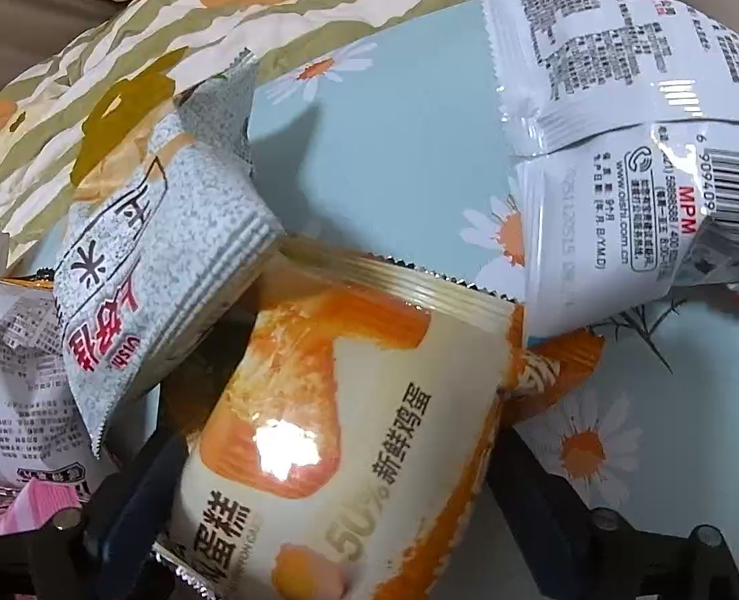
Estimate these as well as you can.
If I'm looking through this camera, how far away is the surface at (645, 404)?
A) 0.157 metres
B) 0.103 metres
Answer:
B
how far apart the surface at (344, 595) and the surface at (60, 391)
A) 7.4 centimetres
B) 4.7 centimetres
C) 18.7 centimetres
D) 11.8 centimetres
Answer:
D
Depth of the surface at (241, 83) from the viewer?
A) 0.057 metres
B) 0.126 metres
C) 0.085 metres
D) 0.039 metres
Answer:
B
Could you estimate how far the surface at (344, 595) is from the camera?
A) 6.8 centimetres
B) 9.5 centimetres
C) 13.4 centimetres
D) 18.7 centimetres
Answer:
A
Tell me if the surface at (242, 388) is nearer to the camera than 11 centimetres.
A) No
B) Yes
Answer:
B
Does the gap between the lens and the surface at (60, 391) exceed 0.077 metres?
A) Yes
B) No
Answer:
A
